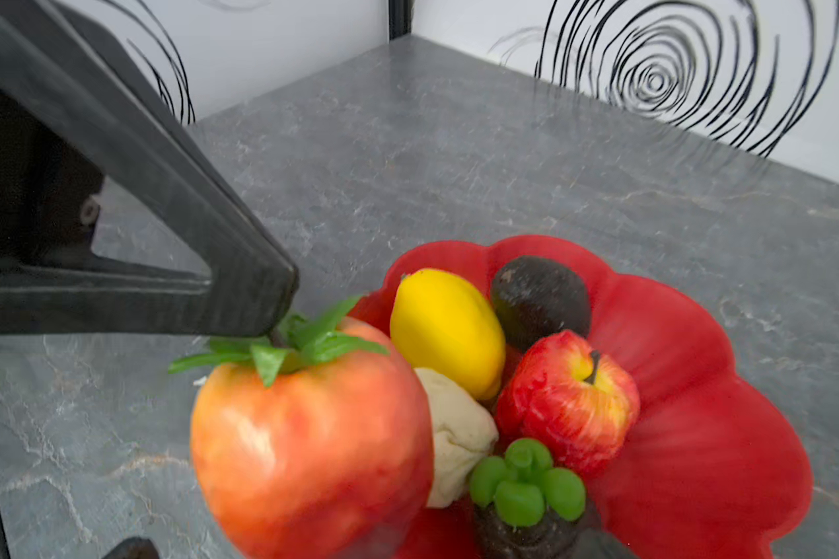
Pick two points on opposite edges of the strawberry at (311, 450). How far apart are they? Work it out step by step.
True size ≈ 5.3 cm
Opposite edges: (199, 486), (430, 414)
Size in pixels = √((430 − 199)² + (486 − 414)²) = 242 px
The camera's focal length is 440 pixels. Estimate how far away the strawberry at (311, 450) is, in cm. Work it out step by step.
Distance from the camera = focal length × true size / size in pixels = 440 × 5.3 / 242 = 9.6 cm
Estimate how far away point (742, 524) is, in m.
0.208
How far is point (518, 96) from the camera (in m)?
0.586
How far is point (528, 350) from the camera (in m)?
0.258
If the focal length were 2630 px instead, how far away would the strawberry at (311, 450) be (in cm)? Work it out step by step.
Distance from the camera = focal length × true size / size in pixels = 2630 × 5.3 / 242 = 57.6 cm
